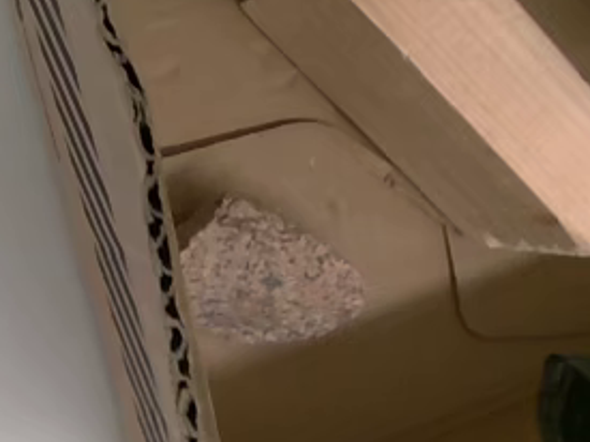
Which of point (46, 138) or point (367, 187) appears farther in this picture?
point (367, 187)

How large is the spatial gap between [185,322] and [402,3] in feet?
0.540

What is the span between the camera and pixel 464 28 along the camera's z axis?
247mm

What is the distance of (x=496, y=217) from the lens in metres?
0.290

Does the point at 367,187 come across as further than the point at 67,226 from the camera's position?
Yes

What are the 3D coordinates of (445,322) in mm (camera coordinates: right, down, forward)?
(55, 39, 328)

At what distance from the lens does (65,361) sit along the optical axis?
270mm

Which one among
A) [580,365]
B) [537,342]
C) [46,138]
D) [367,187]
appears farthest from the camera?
[537,342]

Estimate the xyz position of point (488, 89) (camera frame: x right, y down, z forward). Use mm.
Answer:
(53, -37, 252)

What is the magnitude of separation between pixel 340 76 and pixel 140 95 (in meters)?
0.190

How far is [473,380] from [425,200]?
2.91 inches

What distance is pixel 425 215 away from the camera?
321 mm

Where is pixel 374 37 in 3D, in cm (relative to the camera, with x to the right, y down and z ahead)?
(2.1, -5.0, 24.2)

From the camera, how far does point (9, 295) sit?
10.25 inches

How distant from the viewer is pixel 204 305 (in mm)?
263

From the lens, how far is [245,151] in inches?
11.21

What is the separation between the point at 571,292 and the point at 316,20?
16.8 centimetres

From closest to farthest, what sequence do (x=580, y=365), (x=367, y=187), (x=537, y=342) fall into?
(x=580, y=365), (x=367, y=187), (x=537, y=342)

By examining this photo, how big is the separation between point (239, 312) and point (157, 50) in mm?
88

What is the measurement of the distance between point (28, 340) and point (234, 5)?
0.129 metres

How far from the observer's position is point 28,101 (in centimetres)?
25.8

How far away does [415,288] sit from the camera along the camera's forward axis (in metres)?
0.321
